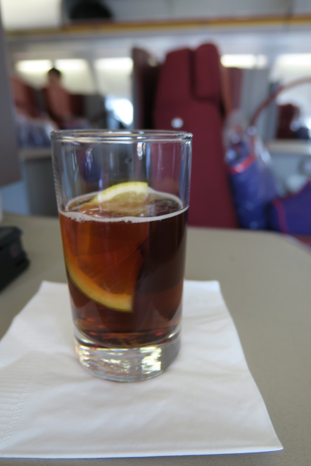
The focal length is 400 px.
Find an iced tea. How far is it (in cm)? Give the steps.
Location: (125, 271)
Edges: (125, 347), (149, 188)
Apparent size = √((149 - 125)² + (347 - 188)²) = 161 px
Real size ≈ 7.3 cm
Distance from the camera = focal length · real size / apparent size = 400 · 7.3 / 161 = 18.1 cm
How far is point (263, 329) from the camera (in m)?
0.223
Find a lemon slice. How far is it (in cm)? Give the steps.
Location: (110, 248)
Edges: (99, 302), (123, 183)
Apparent size = √((123 - 99)² + (302 - 183)²) = 121 px
Real size ≈ 5.5 cm
Distance from the camera = focal length · real size / apparent size = 400 · 5.5 / 121 = 18.2 cm
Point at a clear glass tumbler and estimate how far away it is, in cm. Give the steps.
Location: (123, 245)
Edges: (120, 131), (129, 380)
Apparent size = √((129 - 120)² + (380 - 131)²) = 249 px
Real size ≈ 11.2 cm
Distance from the camera = focal length · real size / apparent size = 400 · 11.2 / 249 = 18.0 cm
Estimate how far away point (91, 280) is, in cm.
18.1
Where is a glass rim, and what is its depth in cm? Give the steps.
Location: (120, 135)
Edges: (50, 135), (192, 136)
Apparent size = √((192 - 50)² + (136 - 135)²) = 142 px
Real size ≈ 6.0 cm
Distance from the camera = focal length · real size / apparent size = 400 · 6.0 / 142 = 16.9 cm
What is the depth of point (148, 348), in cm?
18.4
